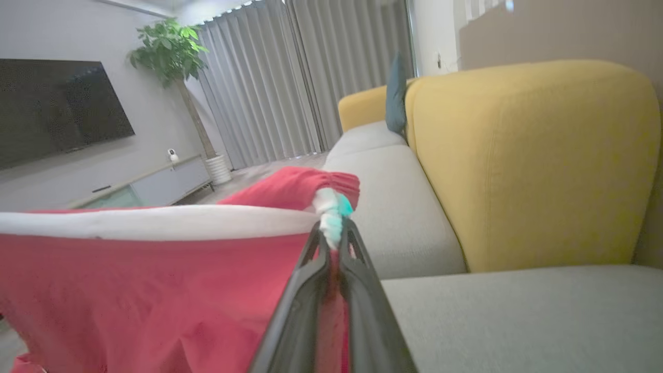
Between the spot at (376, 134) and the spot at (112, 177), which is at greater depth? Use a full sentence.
Of the spot at (376, 134) and the spot at (112, 177), the one with the larger depth is the spot at (112, 177).

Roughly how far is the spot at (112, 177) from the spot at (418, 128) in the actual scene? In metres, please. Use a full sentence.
Measured in 3D, the distance from the spot at (112, 177) to the spot at (418, 128) is 2.77 m.

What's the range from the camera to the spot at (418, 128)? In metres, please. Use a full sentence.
From the lens, the spot at (418, 128) is about 1.31 m away.

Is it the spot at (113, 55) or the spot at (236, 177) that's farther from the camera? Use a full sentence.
Between the spot at (113, 55) and the spot at (236, 177), the one lying at greater depth is the spot at (236, 177).

